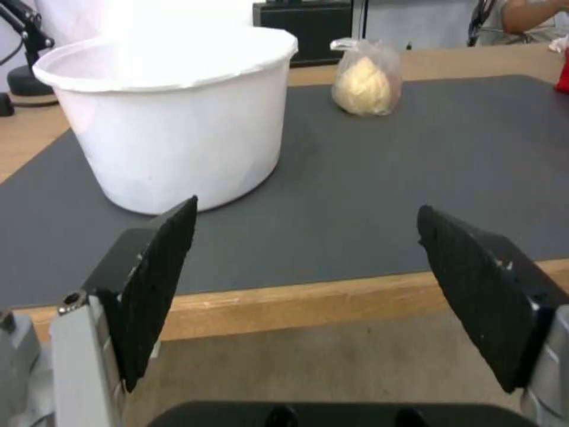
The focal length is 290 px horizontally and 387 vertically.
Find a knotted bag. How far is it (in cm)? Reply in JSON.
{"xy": [364, 82], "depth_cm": 38.1}
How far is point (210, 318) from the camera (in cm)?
19.2
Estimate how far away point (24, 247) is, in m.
0.229
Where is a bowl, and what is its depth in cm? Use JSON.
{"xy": [172, 119], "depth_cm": 19.4}
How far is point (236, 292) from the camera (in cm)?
19.4
